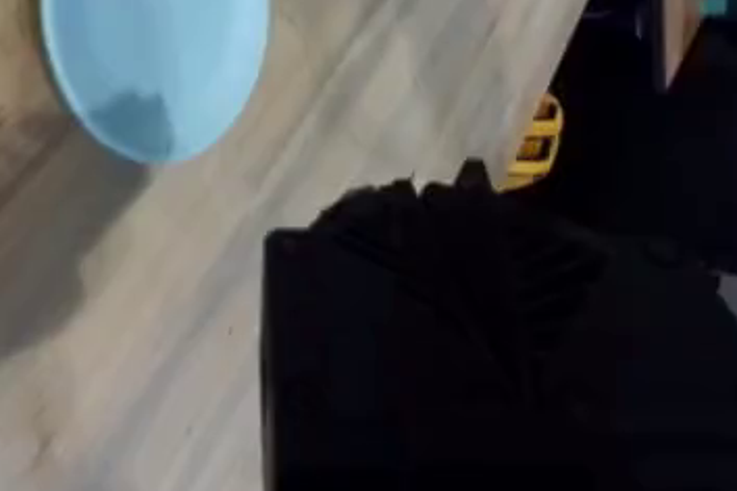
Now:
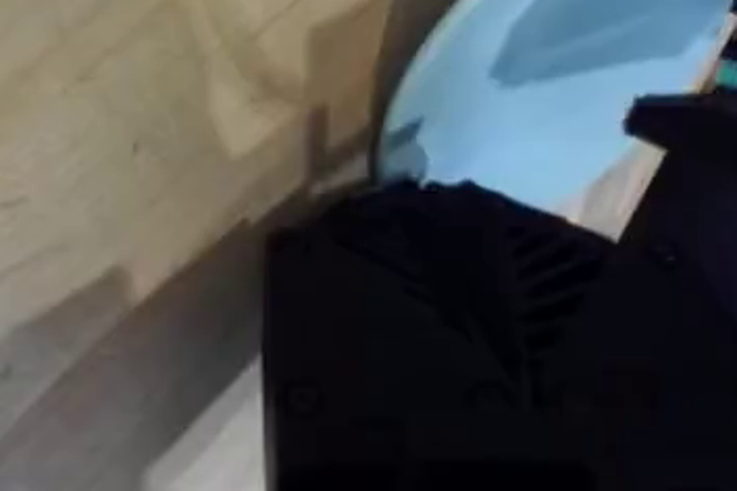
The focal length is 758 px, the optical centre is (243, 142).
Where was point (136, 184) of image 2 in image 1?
out of view
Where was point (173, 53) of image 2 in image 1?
out of view
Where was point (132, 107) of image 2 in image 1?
out of view
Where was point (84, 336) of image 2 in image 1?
out of view
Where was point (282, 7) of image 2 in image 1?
out of view
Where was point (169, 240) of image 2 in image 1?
out of view
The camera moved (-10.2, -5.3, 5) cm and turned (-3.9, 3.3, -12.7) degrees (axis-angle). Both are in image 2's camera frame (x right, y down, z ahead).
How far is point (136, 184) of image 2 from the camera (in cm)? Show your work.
Match in image 1: out of view, so can't triangulate
Depth ≈ 12.7 cm
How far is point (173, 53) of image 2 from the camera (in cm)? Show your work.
Match in image 1: out of view, so can't triangulate
Depth ≈ 12.4 cm
